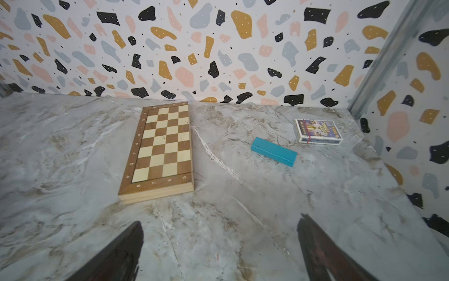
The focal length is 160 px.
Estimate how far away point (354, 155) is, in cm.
33.0
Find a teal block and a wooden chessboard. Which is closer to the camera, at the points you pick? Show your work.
Teal block: pixel (281, 154), depth ≈ 31.9 cm
Wooden chessboard: pixel (158, 175), depth ≈ 27.6 cm
Depths: 27.6 < 31.9
Closer: wooden chessboard
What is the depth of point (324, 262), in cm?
7.4
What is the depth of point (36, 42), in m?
0.46
